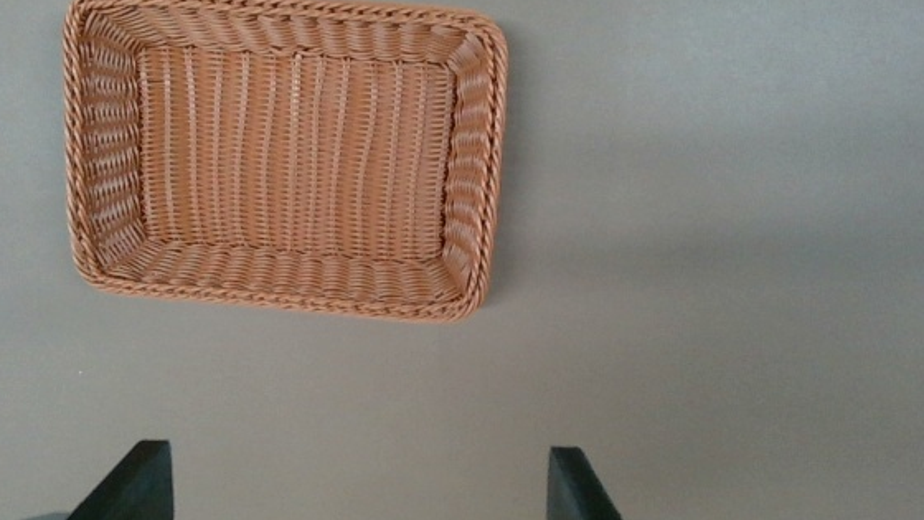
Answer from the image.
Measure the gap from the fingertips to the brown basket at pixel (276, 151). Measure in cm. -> Roughly 43 cm.
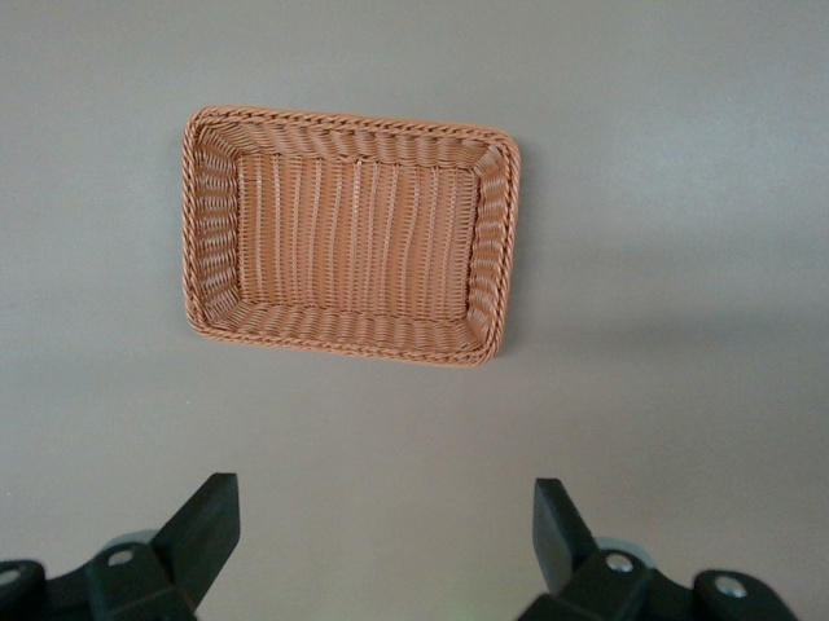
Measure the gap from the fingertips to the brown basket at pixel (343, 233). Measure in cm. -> Roughly 45 cm.
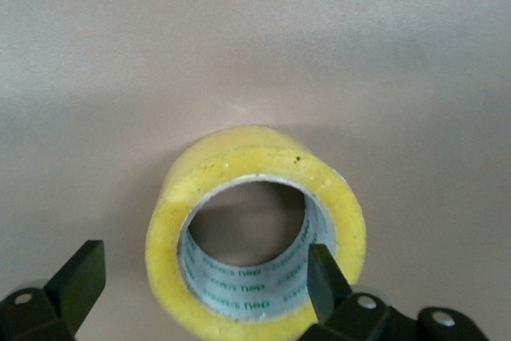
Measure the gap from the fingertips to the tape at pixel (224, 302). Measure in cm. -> Roughly 3 cm.
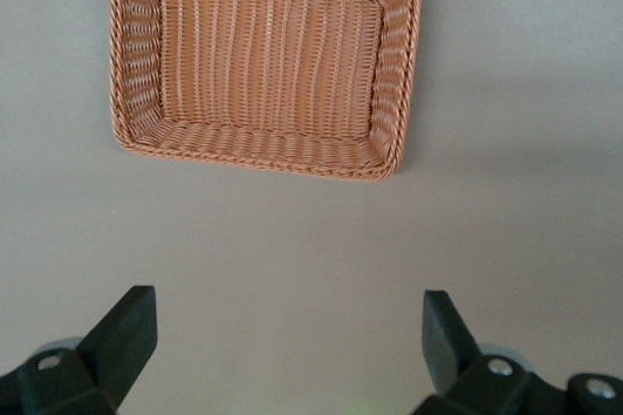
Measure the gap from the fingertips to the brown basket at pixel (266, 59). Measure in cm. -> Roughly 44 cm.
